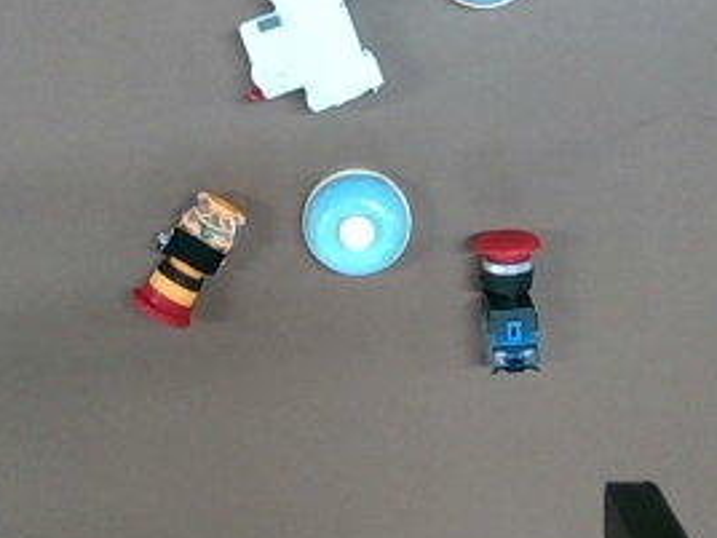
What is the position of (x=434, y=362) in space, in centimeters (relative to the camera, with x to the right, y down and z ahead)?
(4.7, 5.5, 64.4)

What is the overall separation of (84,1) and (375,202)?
20.8cm

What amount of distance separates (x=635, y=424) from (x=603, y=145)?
0.174 m

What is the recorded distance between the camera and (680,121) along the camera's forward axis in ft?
1.998

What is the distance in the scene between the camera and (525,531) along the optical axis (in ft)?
2.193

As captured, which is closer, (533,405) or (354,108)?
(354,108)

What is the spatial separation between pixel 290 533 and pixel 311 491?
0.101 feet

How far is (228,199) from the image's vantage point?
2.041ft

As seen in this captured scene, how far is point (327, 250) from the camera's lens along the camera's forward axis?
597 mm

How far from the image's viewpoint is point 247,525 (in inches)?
26.32

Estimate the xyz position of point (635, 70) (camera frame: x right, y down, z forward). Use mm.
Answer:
(164, -117, 602)

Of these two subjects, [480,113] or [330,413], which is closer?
[480,113]

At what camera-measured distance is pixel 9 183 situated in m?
0.620

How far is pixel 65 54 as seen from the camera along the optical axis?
1.977ft

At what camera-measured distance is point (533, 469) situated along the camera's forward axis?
0.659 meters

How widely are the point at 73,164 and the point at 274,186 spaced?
121 millimetres

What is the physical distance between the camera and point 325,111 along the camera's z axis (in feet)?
2.001

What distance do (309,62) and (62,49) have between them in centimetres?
15.1

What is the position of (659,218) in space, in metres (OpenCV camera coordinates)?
(0.181, -0.031, 0.622)

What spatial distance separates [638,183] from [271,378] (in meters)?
0.251

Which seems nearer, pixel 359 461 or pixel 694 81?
pixel 694 81
